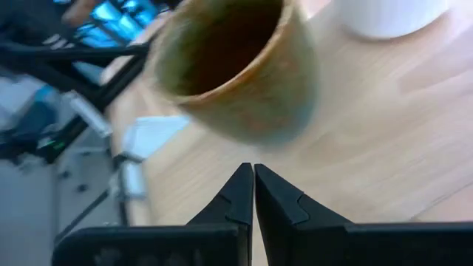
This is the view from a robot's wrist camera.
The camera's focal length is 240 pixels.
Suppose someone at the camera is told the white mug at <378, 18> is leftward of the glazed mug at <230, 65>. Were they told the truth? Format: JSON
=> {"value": "no"}
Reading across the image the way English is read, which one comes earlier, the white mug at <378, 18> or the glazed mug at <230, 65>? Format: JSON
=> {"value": "the glazed mug"}
